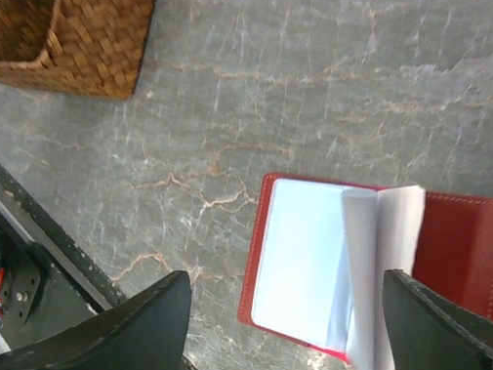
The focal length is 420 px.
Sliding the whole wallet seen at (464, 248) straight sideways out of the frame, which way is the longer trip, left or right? left
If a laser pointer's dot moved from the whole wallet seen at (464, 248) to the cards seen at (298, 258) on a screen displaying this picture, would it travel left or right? left
